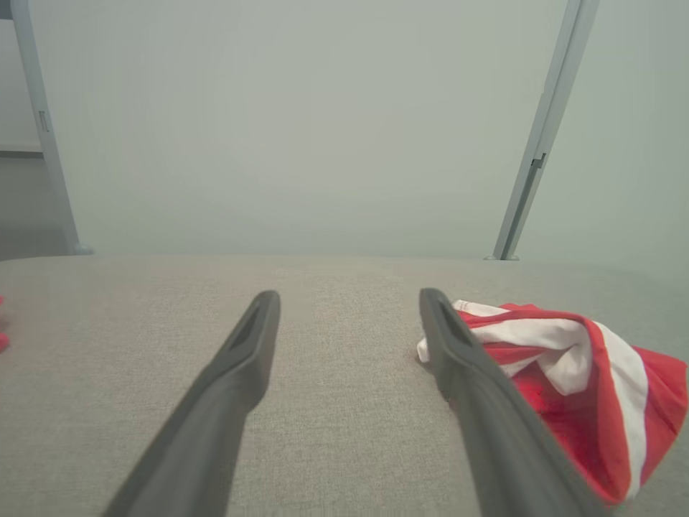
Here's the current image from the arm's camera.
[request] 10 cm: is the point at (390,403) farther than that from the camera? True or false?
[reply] True.
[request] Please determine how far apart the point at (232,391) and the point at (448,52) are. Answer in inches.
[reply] Roughly 29.8 in in a straight line.
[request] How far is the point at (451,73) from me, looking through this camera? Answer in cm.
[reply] Looks like 68.5 cm.
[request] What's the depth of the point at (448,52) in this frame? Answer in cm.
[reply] Estimated at 66.8 cm.
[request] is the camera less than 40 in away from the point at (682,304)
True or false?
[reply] True.
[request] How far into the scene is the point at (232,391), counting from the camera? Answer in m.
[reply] It's about 0.072 m away.
